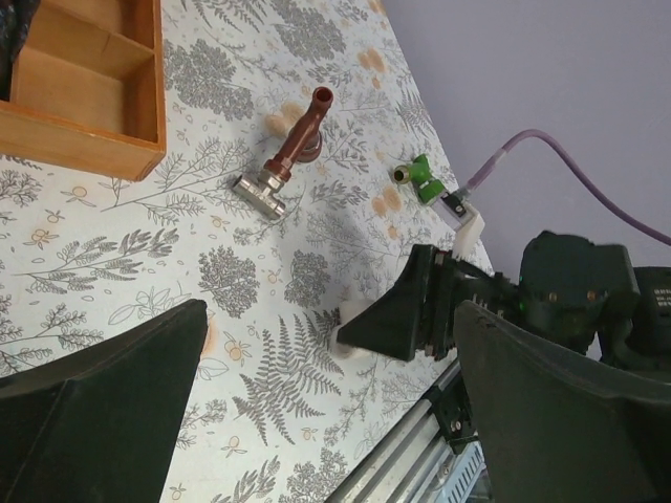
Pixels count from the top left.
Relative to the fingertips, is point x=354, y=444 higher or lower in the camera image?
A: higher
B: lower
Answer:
B
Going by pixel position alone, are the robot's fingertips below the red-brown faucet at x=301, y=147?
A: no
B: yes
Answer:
B
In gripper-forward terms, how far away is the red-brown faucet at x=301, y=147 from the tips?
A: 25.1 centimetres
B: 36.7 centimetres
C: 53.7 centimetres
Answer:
A
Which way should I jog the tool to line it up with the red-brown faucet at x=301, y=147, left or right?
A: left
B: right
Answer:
A
